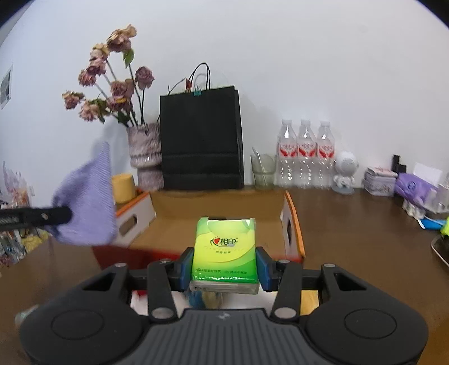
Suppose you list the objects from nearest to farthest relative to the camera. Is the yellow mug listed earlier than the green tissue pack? no
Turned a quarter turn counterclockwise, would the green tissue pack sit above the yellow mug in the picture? yes
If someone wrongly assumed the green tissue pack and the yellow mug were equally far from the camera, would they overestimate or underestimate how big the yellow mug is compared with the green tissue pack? underestimate
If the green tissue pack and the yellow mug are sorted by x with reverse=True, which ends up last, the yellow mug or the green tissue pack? the yellow mug
